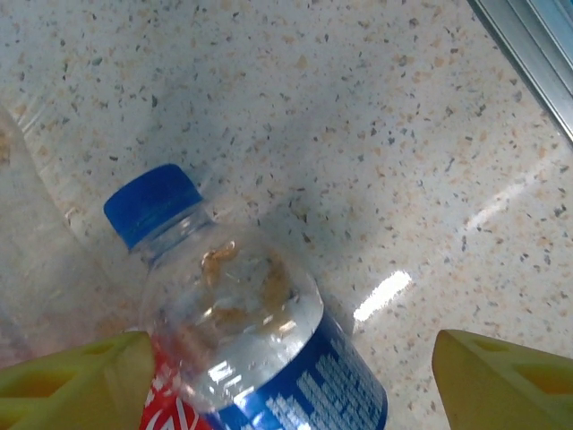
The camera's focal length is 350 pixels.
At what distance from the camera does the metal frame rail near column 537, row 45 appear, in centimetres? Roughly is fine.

14 centimetres

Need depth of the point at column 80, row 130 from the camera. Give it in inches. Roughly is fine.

5 inches

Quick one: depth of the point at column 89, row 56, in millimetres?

133 millimetres

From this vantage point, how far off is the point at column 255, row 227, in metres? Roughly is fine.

0.15 metres

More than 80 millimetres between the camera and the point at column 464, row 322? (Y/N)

Y

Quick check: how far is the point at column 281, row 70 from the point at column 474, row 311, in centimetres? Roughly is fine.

13 centimetres

